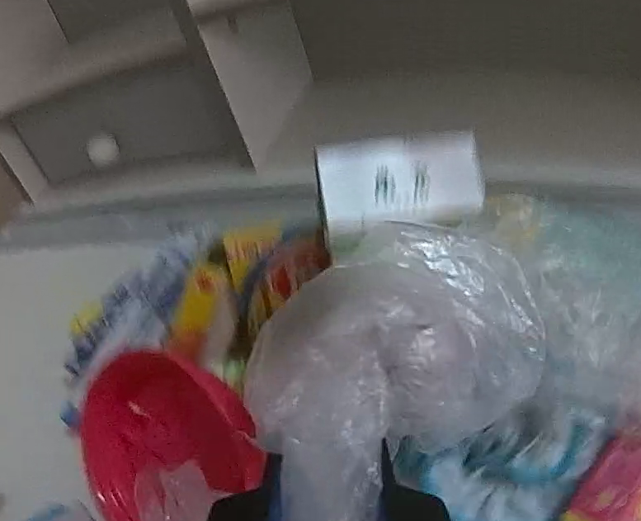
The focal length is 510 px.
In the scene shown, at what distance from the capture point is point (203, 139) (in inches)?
14.56

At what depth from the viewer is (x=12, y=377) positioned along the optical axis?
281 mm

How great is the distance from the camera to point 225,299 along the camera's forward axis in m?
0.185

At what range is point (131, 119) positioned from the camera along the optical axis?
1.205ft

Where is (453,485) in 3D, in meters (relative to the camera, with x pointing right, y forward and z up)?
(0.041, 0.141, -0.068)

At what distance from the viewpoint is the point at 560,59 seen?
1.178 ft

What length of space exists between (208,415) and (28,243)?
1.093 feet

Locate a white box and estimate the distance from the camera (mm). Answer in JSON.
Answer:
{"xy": [400, 182], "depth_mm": 167}

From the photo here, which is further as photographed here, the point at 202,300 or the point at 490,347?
the point at 202,300

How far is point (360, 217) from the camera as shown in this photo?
0.166 m

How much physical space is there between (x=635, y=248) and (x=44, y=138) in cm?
45.7

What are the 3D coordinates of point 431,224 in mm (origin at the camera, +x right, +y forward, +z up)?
(37, 166, 12)

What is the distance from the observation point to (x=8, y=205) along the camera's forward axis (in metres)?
1.050

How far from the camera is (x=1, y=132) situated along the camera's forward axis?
39.8 centimetres

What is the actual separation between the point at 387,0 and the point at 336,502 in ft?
1.254

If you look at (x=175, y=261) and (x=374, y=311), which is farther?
(x=175, y=261)

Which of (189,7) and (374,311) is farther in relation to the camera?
(189,7)

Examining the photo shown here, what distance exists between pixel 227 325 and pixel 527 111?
0.263 metres
